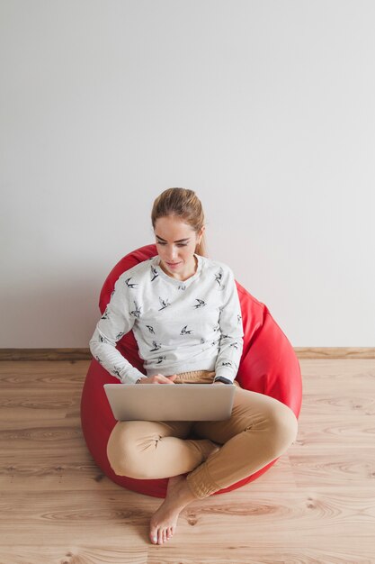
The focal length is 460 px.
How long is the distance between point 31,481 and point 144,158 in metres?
1.39

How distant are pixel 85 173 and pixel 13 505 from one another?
136 centimetres

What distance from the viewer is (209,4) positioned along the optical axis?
73.5 inches

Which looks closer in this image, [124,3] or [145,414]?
[145,414]

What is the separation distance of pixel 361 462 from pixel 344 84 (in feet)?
5.14

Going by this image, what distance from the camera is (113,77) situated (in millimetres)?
1952

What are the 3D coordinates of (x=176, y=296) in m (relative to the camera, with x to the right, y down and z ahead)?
(-0.04, 0.05, 1.66)

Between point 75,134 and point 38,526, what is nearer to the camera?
point 38,526

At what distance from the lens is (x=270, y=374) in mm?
1760

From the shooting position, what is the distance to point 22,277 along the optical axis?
7.53 ft

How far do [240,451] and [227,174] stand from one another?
1220 millimetres

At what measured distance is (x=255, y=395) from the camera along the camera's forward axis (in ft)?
5.27

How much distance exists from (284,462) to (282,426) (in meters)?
0.43

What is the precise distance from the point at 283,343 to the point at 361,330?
76 cm

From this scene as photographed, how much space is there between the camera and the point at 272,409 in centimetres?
150

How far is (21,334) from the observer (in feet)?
7.97

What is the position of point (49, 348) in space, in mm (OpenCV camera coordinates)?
(-738, 352, 2461)

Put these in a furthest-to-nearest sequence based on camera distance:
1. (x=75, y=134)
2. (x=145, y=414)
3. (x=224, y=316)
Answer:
1. (x=75, y=134)
2. (x=224, y=316)
3. (x=145, y=414)

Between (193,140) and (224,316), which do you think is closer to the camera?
(224,316)

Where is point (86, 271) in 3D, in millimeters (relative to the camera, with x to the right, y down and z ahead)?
(-499, -51, 2289)

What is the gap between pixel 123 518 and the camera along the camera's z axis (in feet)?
5.07

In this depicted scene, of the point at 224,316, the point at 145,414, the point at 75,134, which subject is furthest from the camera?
the point at 75,134

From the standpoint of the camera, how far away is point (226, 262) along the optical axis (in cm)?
228
